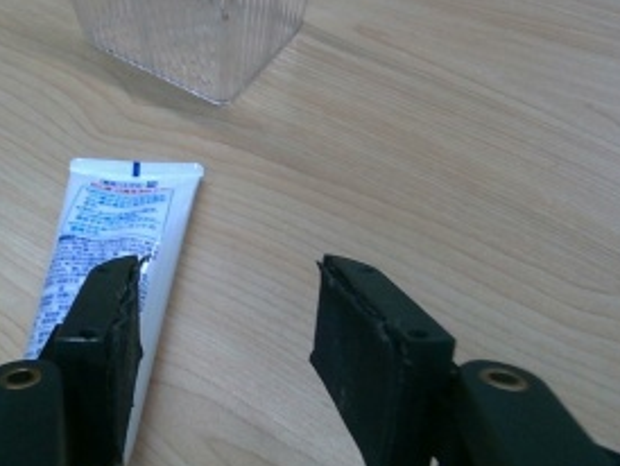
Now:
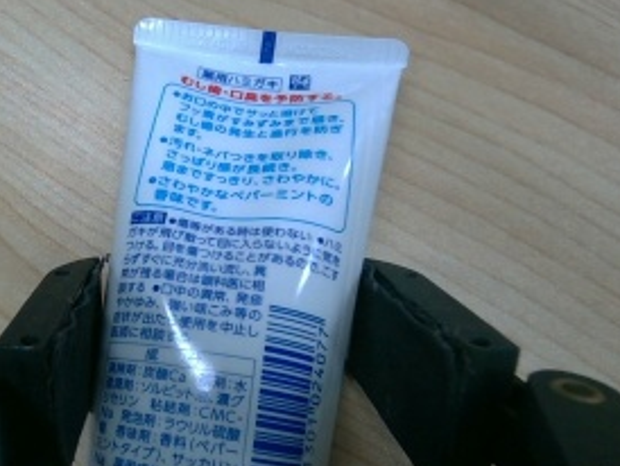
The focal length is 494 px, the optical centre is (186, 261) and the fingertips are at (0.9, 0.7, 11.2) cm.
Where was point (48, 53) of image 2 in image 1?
[26, 179]
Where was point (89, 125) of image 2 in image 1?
[44, 211]
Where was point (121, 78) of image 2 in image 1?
[62, 188]
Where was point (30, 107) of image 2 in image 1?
[14, 204]
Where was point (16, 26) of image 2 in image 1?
[11, 168]
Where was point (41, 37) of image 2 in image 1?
[23, 172]
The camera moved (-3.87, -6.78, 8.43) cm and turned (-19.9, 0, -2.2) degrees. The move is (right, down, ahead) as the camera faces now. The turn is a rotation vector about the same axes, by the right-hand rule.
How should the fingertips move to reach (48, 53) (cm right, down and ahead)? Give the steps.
Match in image 1: (26, 179)
Lens distortion: small
With the camera's turn undone = (26, 179) rotated by (19.9, 0, 2.2) degrees = (12, -24)
Parallax in y = -24 - 53 = -77 px
Pixels from centre = -24 - 261 = -285 px
Depth = (focal length · move down - pixels from centre · move ahead) / parallax = (494 · (-6.78) - (-285) · 8.43) / (-77) = (-3349.32 - (-2402.55)) / (-77) = -946.77 / (-77) = 12.3 cm
Right of the camera = (x - centre x) · depth / focal length = (48 - 186) · 12.3 / 494 = -3.4 cm
Down from the camera = (y - centre y) · depth / focal length = (53 - 261) · 12.3 / 494 = -5.2 cm
Offset = (right, down, depth) - fingertips = (-3.4, -5.2, 12.3) - (0.9, 0.7, 11.2) = (-4.3, -5.9, 1.1) cm
Between the fingers? no
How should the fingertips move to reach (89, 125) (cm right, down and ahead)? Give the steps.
Match in image 1: (44, 211)
Lens distortion: small
With the camera's turn undone = (44, 211) rotated by (19.9, 0, 2.2) degrees = (35, 17)
Parallax in y = 17 - 125 = -108 px
Pixels from centre = 17 - 261 = -244 px
Depth = (focal length · move down - pixels from centre · move ahead) / parallax = (494 · (-6.78) - (-244) · 8.43) / (-108) = (-3349.32 - (-2056.92)) / (-108) = -1292.4 / (-108) = 12.0 cm
Right of the camera = (x - centre x) · depth / focal length = (89 - 186) · 12.0 / 494 = -2.4 cm
Down from the camera = (y - centre y) · depth / focal length = (125 - 261) · 12.0 / 494 = -3.3 cm
Offset = (right, down, depth) - fingertips = (-2.4, -3.3, 12.0) - (0.9, 0.7, 11.2) = (-3.3, -4.0, 0.8) cm
Between the fingers? no
